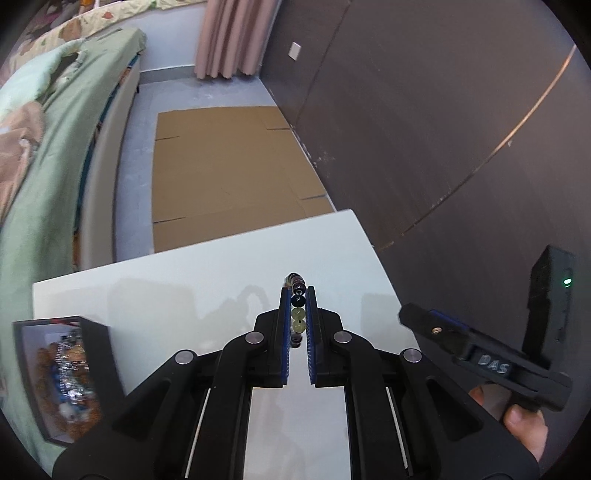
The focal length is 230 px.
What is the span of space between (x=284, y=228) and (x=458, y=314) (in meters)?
0.575

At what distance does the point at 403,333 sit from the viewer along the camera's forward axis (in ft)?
0.799

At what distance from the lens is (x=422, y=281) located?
60.8cm

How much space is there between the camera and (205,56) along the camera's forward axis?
3.117 ft

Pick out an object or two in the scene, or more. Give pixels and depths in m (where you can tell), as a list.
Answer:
- black jewelry box [63,373]
- beaded bracelet [297,314]
- white table [185,288]: 0.202 m
- dark wall [443,129]: 0.444 m

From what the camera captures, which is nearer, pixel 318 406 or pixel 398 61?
pixel 318 406

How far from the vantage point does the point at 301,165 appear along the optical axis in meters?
0.994

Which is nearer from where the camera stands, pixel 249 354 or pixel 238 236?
pixel 249 354

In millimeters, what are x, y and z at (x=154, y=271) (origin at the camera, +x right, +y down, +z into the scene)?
(-143, 36, 198)

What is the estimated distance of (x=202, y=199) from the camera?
0.764 meters

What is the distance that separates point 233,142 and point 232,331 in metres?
0.936

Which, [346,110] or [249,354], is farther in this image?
[346,110]

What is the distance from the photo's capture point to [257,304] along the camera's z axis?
0.714 ft

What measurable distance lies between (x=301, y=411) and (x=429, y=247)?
1.851 ft

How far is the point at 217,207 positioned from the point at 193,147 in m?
0.349

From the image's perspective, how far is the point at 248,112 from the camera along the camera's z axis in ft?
3.591

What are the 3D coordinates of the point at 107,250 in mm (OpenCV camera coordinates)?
(-486, 34, 437)

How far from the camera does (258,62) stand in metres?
1.192
